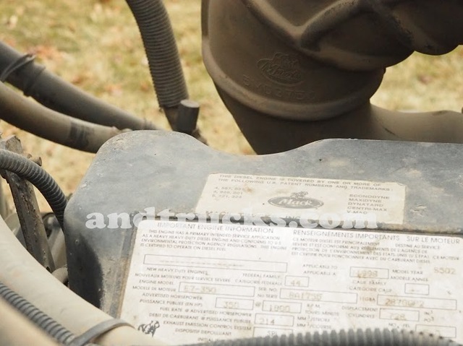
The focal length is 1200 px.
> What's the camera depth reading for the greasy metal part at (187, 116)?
About 82.7 centimetres
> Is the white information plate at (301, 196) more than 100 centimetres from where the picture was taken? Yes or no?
No
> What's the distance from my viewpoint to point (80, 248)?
About 56.8 centimetres
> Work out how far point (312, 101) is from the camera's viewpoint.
About 69.3 centimetres
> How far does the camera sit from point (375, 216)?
About 55.9 centimetres
